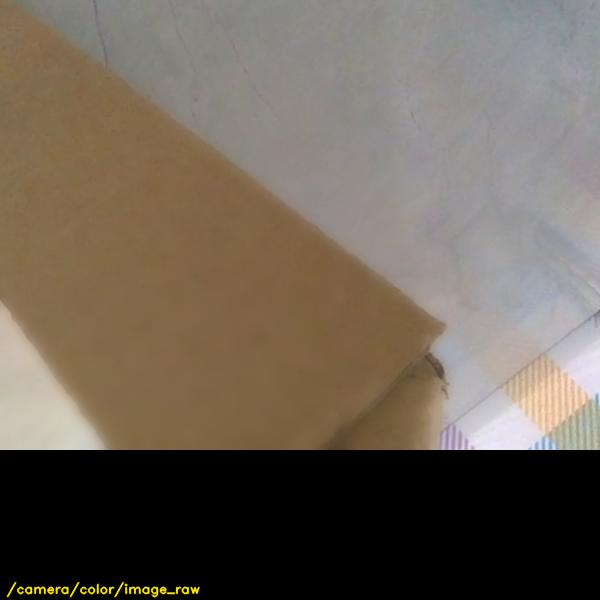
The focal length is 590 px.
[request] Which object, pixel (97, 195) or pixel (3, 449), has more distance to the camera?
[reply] Pixel (3, 449)
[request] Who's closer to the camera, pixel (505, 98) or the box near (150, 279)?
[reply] The box near (150, 279)
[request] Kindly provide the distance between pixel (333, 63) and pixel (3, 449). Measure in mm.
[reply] ~225 mm
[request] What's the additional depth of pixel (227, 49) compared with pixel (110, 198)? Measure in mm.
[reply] ~100 mm
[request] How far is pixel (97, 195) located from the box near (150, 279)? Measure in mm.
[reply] ~20 mm
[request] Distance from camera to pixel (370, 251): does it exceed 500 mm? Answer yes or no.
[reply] No
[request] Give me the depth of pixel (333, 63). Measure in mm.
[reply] ~225 mm
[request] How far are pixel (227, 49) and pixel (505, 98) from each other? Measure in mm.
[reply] ~177 mm
